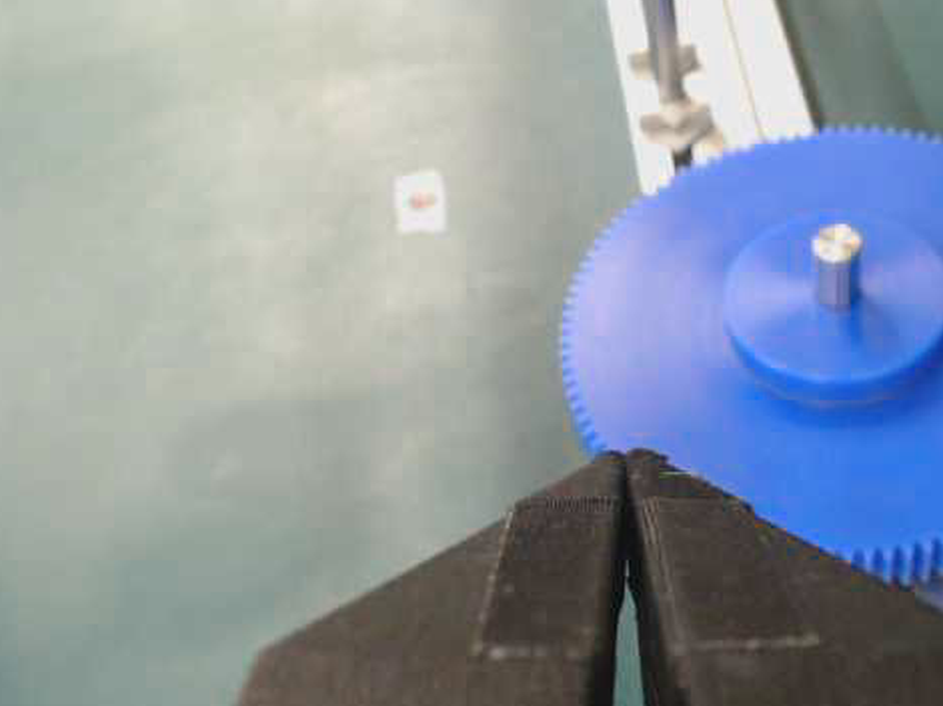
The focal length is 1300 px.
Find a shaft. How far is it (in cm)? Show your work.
Pixel: (837, 265)
Opposite edges: (837, 225), (837, 311)
Size in pixels = 311 - 225 = 86 px
Actual size ≈ 2.0 cm
Depth = focal length × actual size / size in pixels = 1300 × 2.0 / 86 = 30.2 cm
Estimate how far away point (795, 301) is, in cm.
31.7
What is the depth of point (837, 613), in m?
0.102
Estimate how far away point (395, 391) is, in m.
0.409
